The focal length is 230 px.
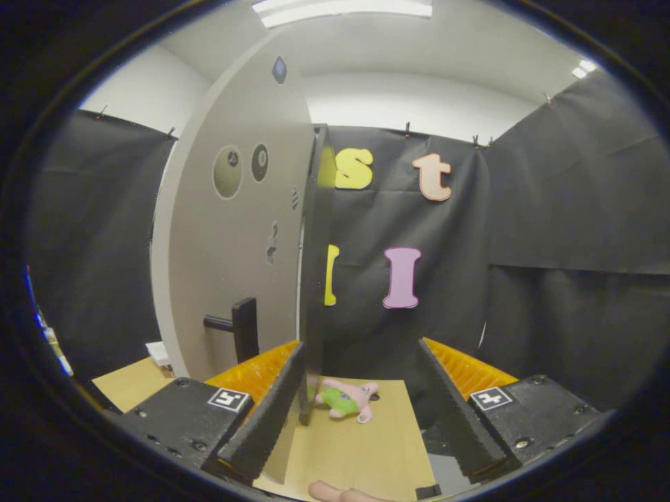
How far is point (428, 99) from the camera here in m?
1.090

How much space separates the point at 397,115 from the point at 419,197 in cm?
64.3

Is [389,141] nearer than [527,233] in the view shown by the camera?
No

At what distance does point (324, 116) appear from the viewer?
3.818 feet

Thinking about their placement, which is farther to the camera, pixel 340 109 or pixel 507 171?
pixel 340 109

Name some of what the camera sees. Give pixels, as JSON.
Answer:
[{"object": "grey shoe cabinet door", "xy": [231, 237]}, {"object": "black handle", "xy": [241, 325]}, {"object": "tan board", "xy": [363, 445]}]

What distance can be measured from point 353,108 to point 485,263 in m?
1.274

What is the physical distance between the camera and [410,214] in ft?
3.404

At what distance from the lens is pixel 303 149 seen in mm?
421

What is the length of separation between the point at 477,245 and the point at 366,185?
0.649 metres

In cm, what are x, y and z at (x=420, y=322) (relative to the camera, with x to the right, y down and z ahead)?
(41.1, 39.9, 100.5)

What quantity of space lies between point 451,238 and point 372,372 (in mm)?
889

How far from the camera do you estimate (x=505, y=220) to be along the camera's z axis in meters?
0.833

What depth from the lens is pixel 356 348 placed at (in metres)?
1.038

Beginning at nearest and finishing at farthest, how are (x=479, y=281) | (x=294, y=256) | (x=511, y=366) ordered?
(x=294, y=256)
(x=511, y=366)
(x=479, y=281)

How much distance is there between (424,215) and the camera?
103.2cm

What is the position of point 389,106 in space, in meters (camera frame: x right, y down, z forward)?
(0.303, -1.037, 1.116)

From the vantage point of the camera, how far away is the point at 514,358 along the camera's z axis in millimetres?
646
